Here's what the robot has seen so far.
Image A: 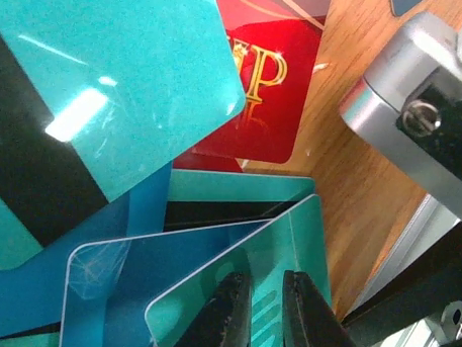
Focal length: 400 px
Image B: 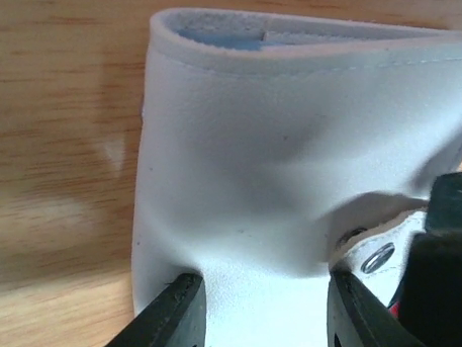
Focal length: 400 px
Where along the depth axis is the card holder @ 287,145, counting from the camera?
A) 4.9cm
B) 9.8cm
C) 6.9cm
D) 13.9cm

C

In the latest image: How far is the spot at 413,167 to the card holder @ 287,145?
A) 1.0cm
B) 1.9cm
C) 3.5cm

C

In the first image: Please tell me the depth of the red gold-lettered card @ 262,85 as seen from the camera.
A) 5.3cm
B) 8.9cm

B

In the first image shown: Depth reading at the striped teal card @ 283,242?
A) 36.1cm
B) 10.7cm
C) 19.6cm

B

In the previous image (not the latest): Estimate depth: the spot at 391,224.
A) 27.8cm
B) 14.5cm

B

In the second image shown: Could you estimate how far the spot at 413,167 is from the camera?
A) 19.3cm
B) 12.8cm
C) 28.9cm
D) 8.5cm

D

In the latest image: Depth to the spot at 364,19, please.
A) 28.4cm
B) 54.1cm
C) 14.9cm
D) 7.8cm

D

